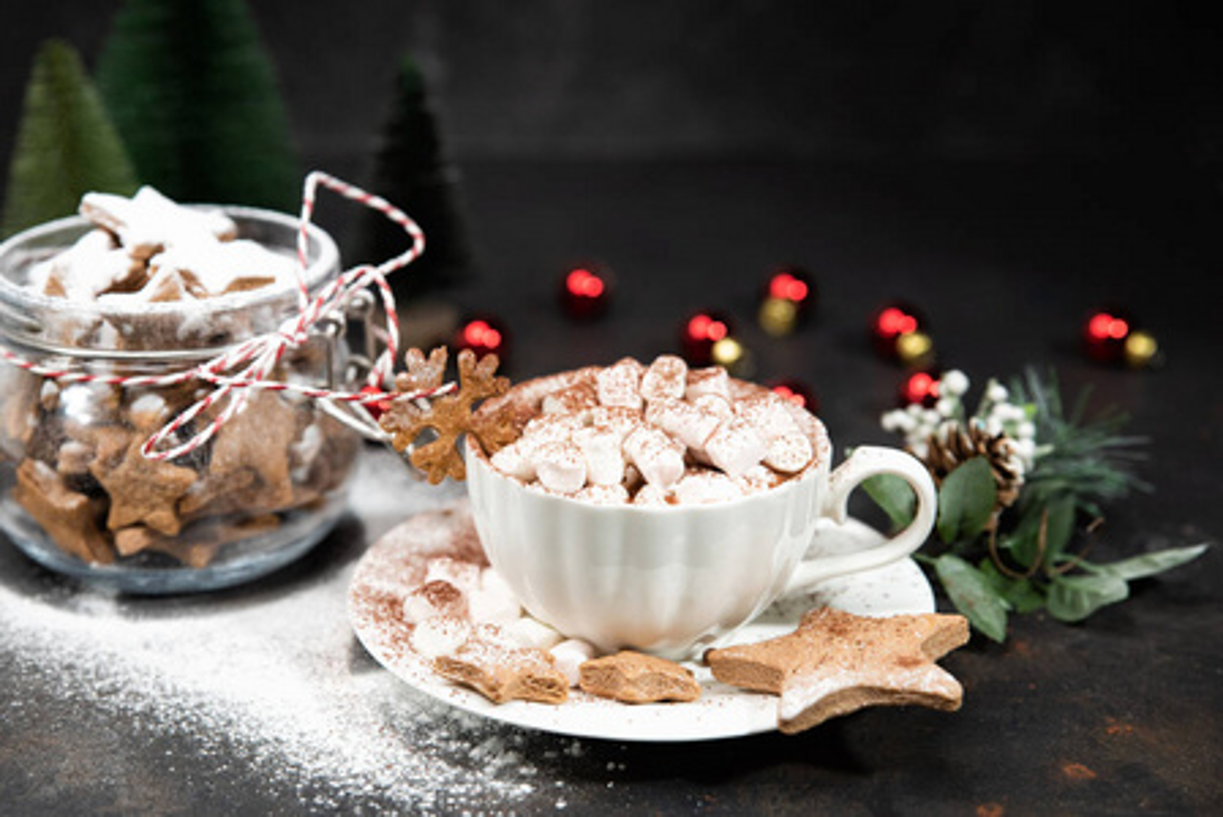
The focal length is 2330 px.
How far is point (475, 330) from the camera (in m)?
0.84
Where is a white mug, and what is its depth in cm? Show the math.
Location: (679, 548)
Edge pixels: (499, 570), (930, 521)
Size in the image = √((930 − 499)² + (570 − 521)²) = 434 px
Real size ≈ 11.0 cm
Depth = focal length × real size / size in the image = 2330 × 11.0 / 434 = 59.1 cm
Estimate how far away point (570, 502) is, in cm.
58.2
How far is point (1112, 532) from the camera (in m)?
0.72
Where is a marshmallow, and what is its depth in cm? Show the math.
Location: (777, 431)
Edge pixels: (750, 398), (804, 467)
Size in the image = √((804 − 750)² + (467 − 398)²) = 88 px
Real size ≈ 2.3 cm
Depth = focal length × real size / size in the image = 2330 × 2.3 / 88 = 60.9 cm
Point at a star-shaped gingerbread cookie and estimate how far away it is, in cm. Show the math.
Location: (848, 665)
Edge pixels: (715, 676), (965, 641)
Size in the image = √((965 − 715)² + (676 − 641)²) = 252 px
Real size ≈ 6.4 cm
Depth = focal length × real size / size in the image = 2330 × 6.4 / 252 = 59.2 cm
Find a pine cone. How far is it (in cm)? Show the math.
Location: (971, 447)
Edge pixels: (930, 437), (1022, 480)
Size in the image = √((1022 − 930)² + (480 − 437)²) = 102 px
Real size ≈ 3.1 cm
Depth = focal length × real size / size in the image = 2330 × 3.1 / 102 = 70.8 cm
